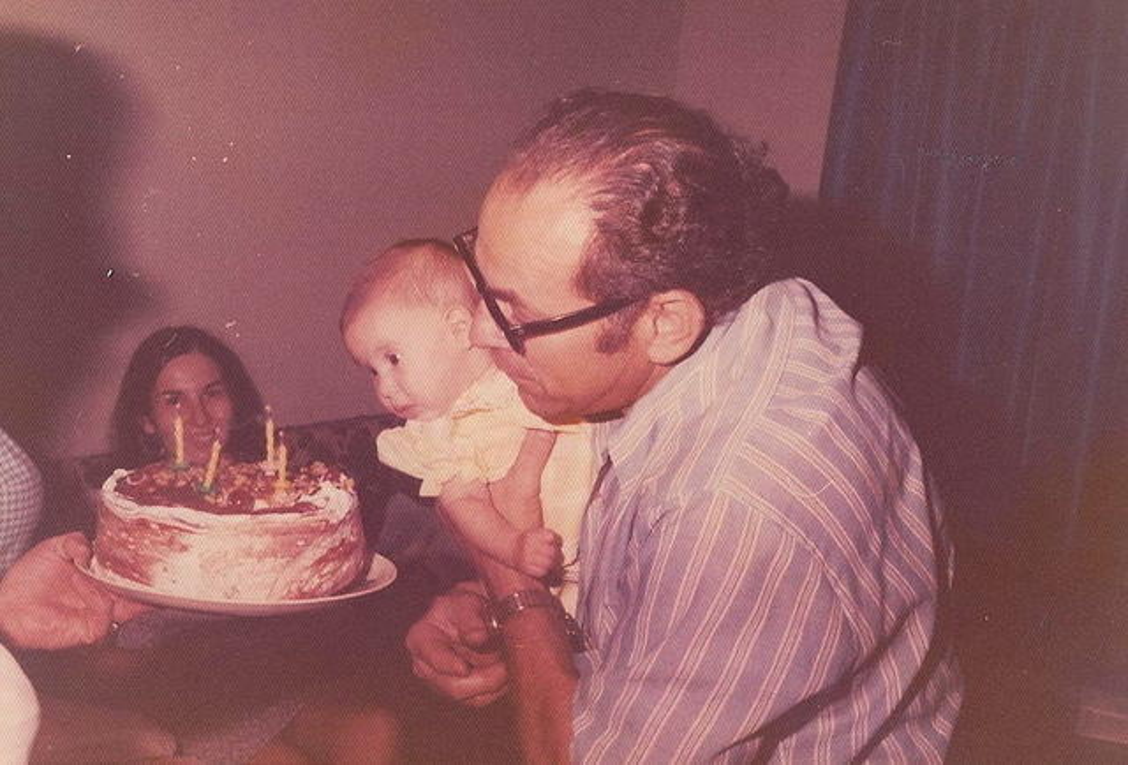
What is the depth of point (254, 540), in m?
0.878
